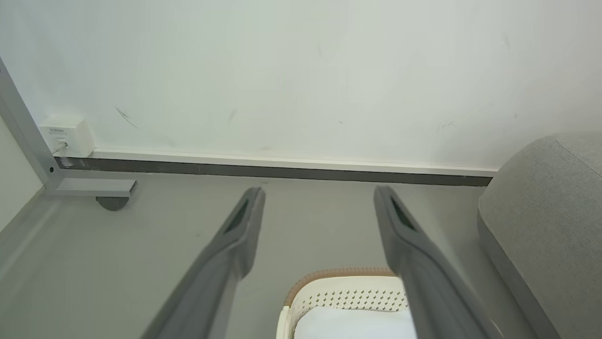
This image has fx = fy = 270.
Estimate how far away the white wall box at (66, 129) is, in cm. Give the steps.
Real size ~ 10.8 cm
Opposite edges: (66, 156), (67, 114)
Apparent size = sqrt((67 - 66)**2 + (156 - 114)**2) = 42 px
Depth = focal length * real size / apparent size = 270 * 10.8 / 42 = 69.4 cm
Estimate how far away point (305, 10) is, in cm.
56.8
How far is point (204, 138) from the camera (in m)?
0.742
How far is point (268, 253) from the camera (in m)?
0.629
